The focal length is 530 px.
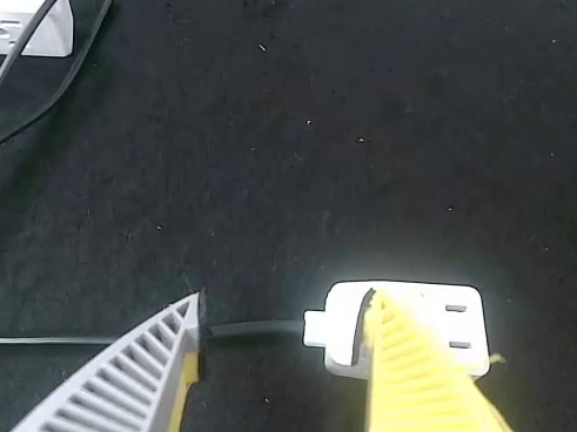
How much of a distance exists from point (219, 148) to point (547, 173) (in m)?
0.140

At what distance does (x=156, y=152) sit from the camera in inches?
8.30

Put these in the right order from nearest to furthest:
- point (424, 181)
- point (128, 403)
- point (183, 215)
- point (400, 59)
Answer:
point (128, 403) → point (183, 215) → point (424, 181) → point (400, 59)

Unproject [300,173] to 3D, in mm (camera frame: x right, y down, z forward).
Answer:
(5, -17, 217)

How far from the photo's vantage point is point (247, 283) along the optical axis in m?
0.190

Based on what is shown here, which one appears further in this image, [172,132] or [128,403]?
[172,132]

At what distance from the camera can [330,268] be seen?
198 mm

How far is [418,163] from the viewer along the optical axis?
0.229 meters

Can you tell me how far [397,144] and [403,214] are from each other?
34 mm

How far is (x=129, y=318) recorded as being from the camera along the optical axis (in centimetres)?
17.7

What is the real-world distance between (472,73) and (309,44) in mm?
78

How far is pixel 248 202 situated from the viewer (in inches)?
8.13

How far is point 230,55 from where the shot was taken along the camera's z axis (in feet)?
0.796

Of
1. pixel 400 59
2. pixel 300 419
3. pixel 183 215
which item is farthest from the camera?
pixel 400 59

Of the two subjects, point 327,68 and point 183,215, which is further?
point 327,68

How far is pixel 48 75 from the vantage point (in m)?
0.218

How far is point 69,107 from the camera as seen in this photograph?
21.4 centimetres

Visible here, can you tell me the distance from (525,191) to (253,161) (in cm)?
11.4

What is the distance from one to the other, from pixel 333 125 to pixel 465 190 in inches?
2.41

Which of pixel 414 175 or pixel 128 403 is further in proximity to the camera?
pixel 414 175

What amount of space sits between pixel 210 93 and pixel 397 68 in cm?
8.9

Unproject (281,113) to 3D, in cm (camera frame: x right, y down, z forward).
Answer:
(-0.3, -4.4, 23.1)

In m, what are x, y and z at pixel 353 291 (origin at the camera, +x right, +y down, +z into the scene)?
(0.020, 0.024, 0.170)
